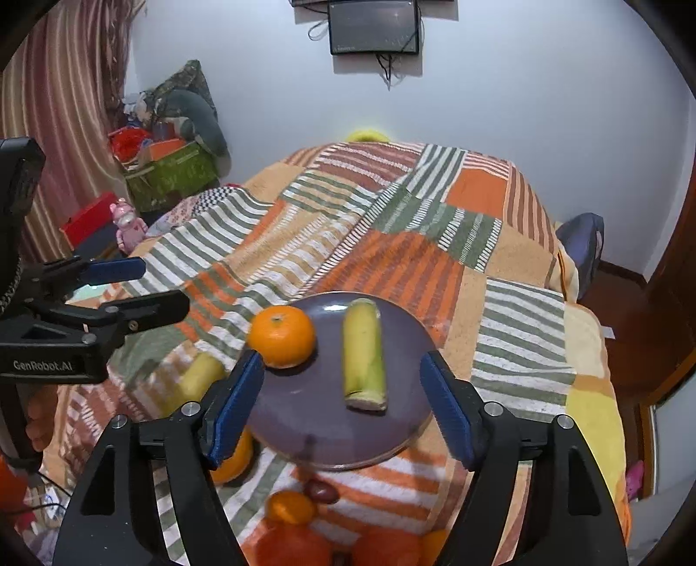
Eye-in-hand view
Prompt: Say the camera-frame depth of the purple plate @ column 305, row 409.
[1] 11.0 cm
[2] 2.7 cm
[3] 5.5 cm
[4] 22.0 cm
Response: 4

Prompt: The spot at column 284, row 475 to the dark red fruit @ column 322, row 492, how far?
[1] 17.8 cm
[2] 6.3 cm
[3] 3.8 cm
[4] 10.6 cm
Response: 3

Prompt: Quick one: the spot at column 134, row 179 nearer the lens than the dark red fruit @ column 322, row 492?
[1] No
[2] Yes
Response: 1

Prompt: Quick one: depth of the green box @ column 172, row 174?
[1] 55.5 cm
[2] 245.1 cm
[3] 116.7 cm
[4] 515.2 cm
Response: 3

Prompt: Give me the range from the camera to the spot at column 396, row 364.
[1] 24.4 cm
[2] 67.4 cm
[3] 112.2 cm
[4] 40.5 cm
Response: 1

